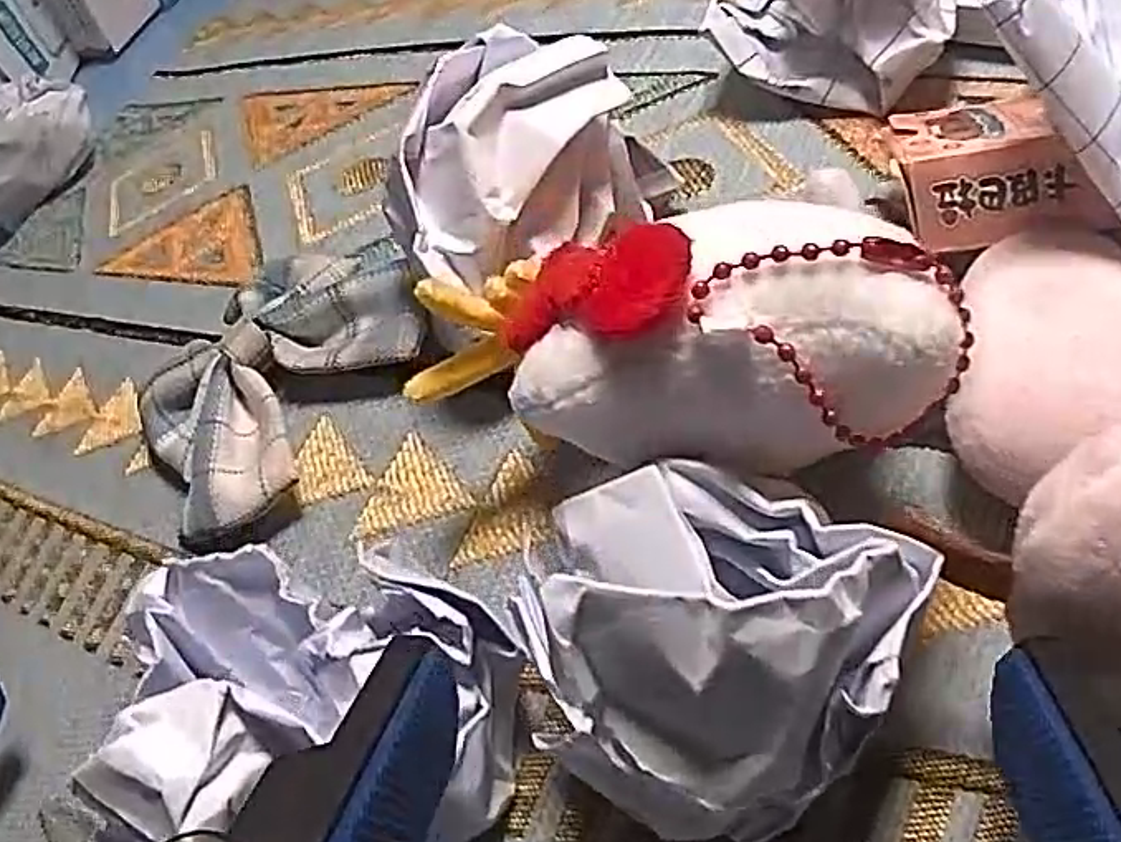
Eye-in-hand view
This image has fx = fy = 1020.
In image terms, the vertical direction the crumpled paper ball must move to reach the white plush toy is up.
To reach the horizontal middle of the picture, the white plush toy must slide left.
